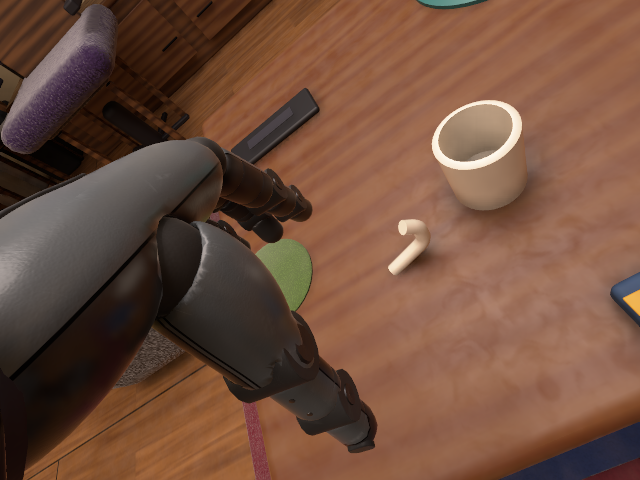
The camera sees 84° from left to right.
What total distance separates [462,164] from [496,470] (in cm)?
30.5

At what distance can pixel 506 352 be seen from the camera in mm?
373

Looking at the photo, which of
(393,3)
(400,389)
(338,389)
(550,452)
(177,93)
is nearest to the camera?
(338,389)

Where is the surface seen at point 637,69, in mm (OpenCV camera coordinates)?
(375, -201, 421)

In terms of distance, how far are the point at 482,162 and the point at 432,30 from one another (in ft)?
1.310

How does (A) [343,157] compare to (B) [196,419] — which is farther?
(B) [196,419]

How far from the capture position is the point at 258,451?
925 mm

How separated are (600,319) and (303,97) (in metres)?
0.622

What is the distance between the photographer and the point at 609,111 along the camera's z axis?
1.372ft

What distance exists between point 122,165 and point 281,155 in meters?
0.648

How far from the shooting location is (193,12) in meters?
1.980

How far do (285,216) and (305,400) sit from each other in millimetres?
105

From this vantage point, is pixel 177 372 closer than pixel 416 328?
No

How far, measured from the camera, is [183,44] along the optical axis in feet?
6.823

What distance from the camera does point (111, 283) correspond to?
2.49 inches

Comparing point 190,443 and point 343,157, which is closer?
point 343,157

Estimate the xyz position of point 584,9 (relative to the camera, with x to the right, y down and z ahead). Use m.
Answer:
(0.365, -0.318, 0.492)

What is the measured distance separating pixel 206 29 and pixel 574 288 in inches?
90.78

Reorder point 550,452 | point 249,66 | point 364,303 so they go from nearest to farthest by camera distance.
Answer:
point 550,452 → point 364,303 → point 249,66

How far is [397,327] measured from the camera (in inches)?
17.53

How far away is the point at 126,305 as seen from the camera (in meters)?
0.065

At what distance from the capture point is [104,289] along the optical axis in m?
0.062

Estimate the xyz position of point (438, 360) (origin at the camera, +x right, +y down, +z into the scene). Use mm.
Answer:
(134, 137, 404)
